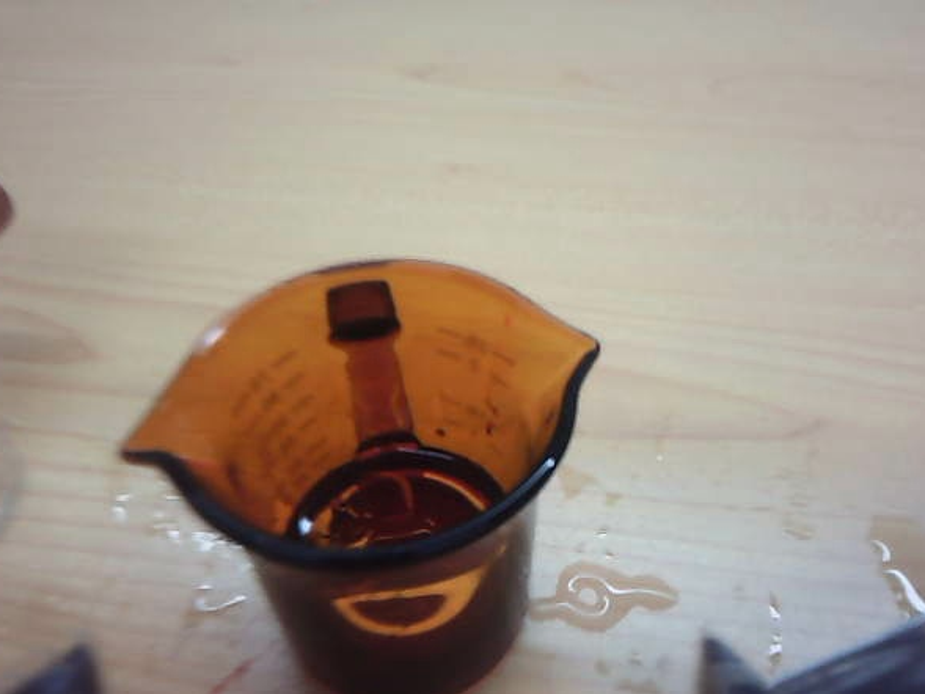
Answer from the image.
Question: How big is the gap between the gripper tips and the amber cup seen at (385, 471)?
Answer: 6.0 cm

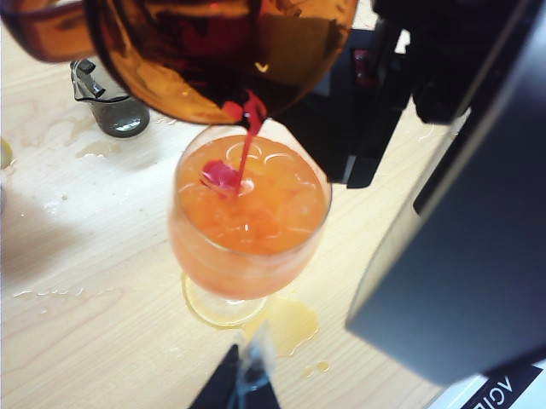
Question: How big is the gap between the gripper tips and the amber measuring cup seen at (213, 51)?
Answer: 8.0 cm

